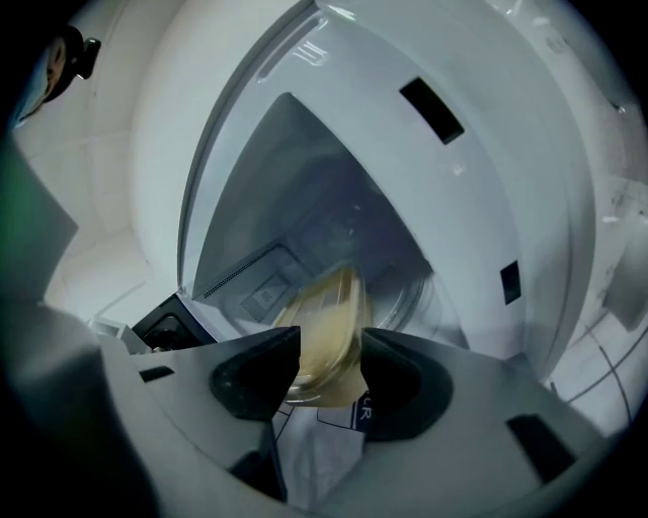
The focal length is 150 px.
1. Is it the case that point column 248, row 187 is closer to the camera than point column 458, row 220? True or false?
False
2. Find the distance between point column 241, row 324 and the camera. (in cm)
Point column 241, row 324 appears at a camera distance of 24.1 cm.
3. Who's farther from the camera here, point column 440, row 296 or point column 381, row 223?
In terms of distance to the camera, between point column 440, row 296 and point column 381, row 223 the larger belongs to point column 381, row 223.
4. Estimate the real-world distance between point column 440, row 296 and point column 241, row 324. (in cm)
The straight-line distance between point column 440, row 296 and point column 241, row 324 is 29.8 cm.
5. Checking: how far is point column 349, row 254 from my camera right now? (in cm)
In camera coordinates, point column 349, row 254 has a depth of 36.4 cm.
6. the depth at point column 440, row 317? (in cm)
As far as I can tell, point column 440, row 317 is 10.8 cm from the camera.
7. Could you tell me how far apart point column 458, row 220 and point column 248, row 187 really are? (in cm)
Straight-line distance, point column 458, row 220 to point column 248, row 187: 11.5 cm.
